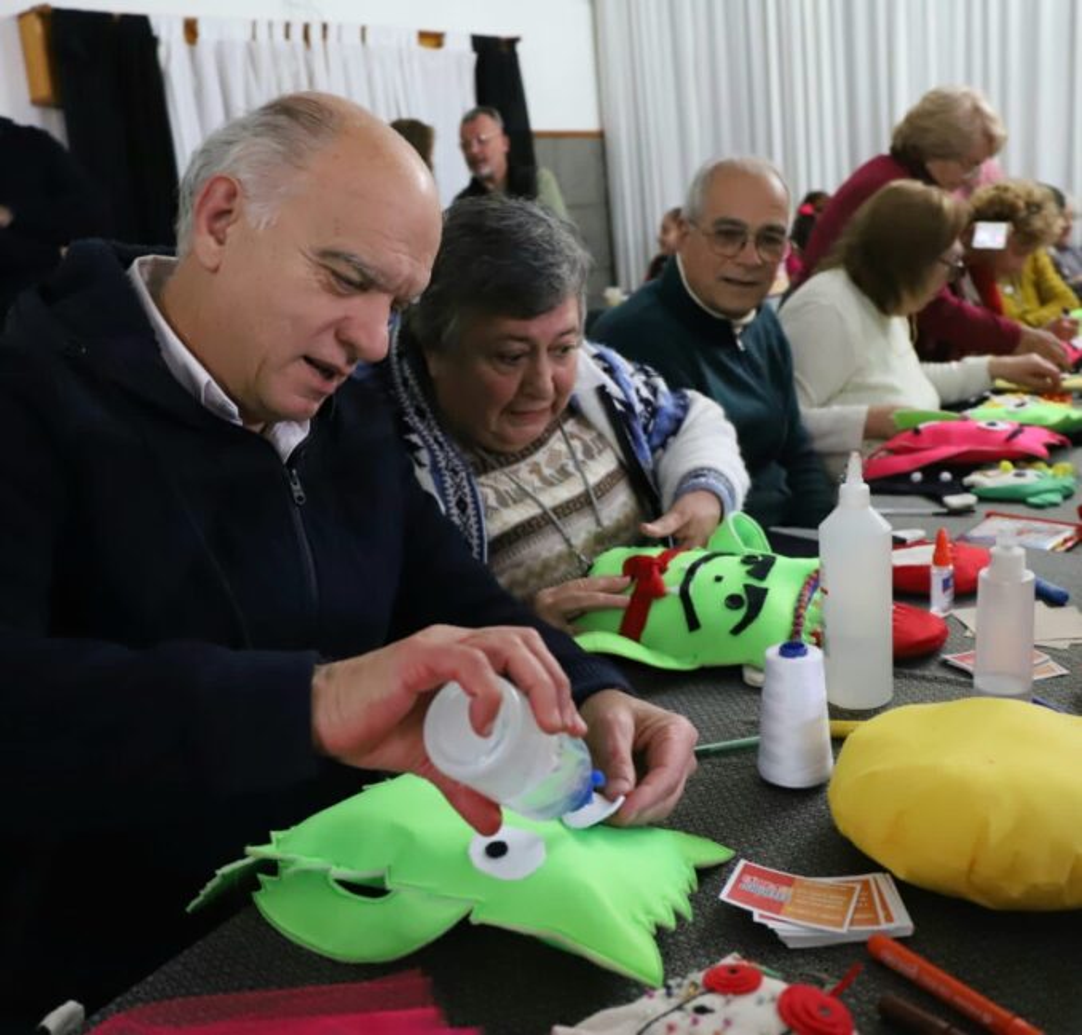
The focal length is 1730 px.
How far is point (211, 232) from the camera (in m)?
1.246
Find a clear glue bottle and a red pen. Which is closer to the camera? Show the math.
Clear glue bottle: pixel (857, 597), depth ≈ 135.7 cm
Red pen: pixel (948, 987), depth ≈ 101.1 cm
Depths: 101.1 < 135.7
Answer: red pen
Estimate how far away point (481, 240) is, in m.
1.612
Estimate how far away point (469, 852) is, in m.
1.111
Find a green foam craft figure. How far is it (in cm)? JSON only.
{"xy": [468, 881], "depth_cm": 109.0}
